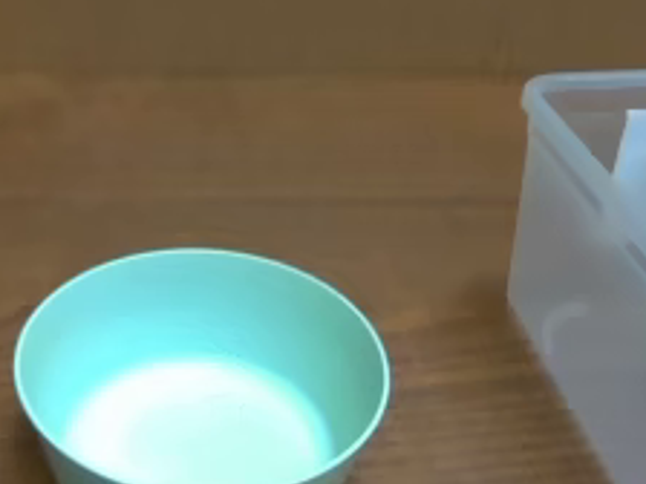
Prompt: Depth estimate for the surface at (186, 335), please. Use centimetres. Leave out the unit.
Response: 35.4

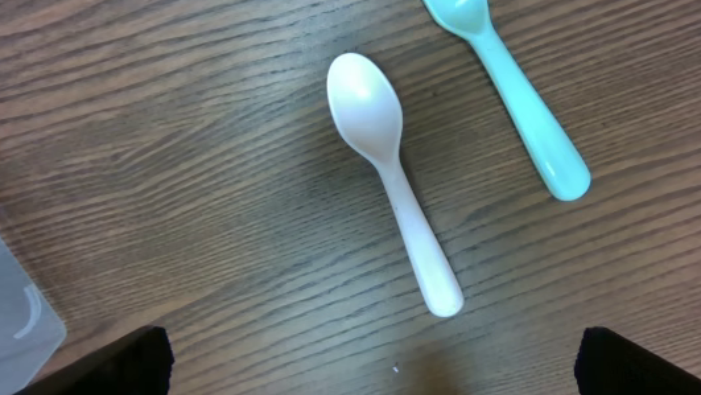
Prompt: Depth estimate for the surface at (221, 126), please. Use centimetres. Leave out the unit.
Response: 22.1

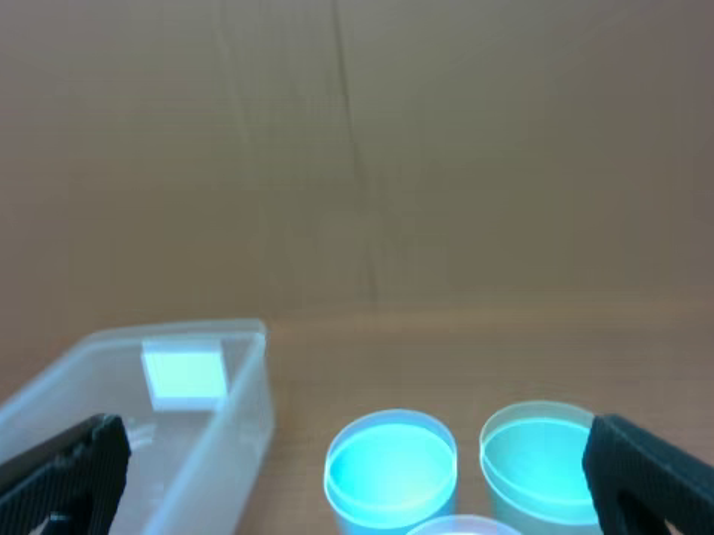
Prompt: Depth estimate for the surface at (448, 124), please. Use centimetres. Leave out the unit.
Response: 55.7

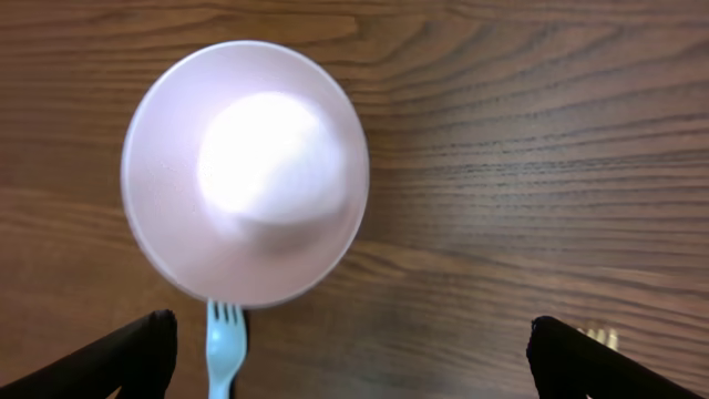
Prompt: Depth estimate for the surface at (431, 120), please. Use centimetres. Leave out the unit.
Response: 19.2

